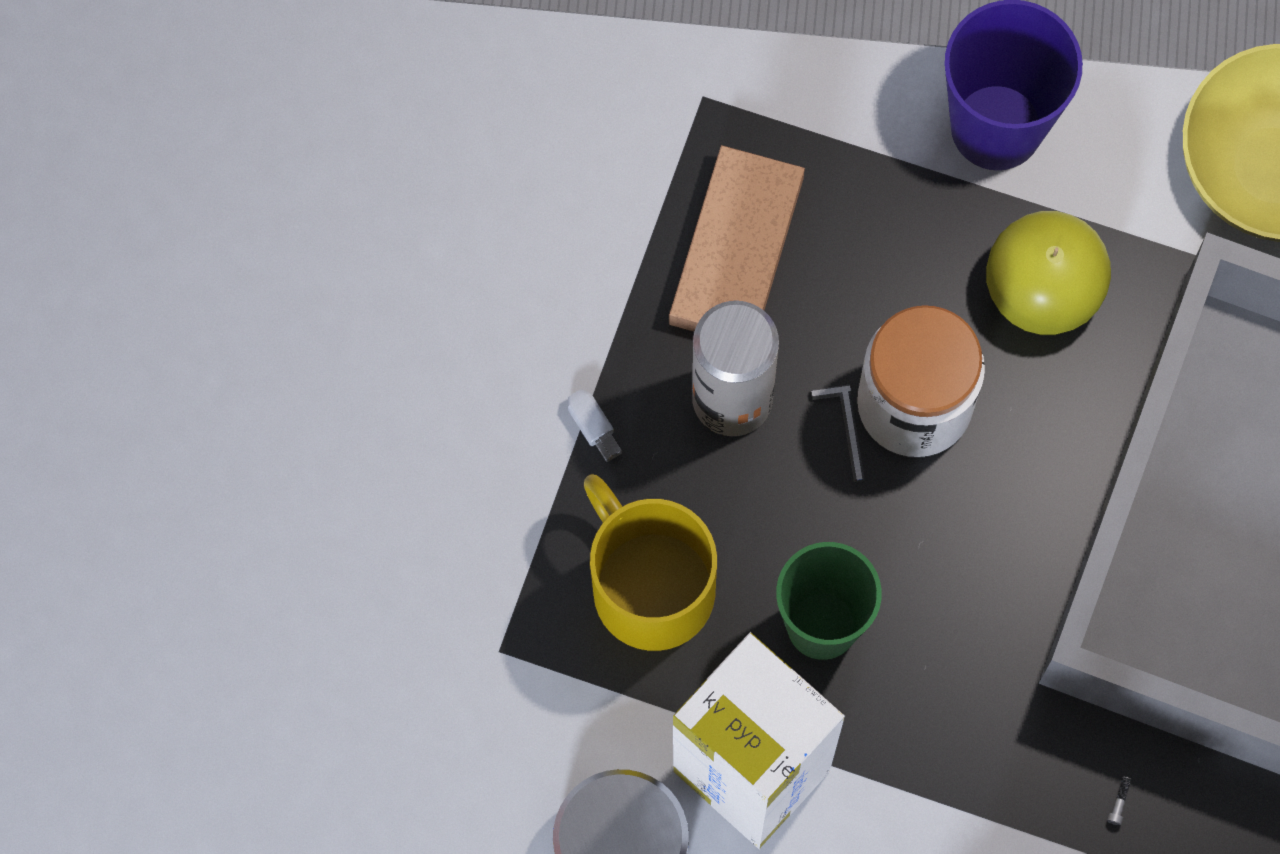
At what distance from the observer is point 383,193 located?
2175 millimetres

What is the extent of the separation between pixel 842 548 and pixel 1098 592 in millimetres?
163

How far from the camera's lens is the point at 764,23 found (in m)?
3.160

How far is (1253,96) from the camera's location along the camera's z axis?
7.126 feet

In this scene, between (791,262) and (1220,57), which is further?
(1220,57)

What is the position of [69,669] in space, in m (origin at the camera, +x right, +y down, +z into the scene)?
(-0.368, 0.156, 2.090)

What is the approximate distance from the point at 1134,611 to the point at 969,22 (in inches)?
15.51

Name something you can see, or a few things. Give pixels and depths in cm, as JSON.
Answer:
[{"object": "can", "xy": [734, 367], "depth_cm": 199.9}, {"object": "bolt", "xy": [1119, 803], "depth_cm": 205.1}]

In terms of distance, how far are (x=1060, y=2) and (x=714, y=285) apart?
1.140 m

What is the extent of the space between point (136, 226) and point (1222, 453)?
73.6cm

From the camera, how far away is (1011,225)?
6.914 ft

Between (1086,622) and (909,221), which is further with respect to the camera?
(909,221)

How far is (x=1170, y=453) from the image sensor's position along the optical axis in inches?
83.35

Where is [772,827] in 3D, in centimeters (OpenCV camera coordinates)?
(8.2, 24.9, 201.7)

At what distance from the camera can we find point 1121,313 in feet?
7.041

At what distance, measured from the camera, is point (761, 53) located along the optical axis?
7.215 ft

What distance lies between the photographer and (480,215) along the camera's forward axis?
2.170m

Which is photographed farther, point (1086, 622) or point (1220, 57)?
point (1220, 57)
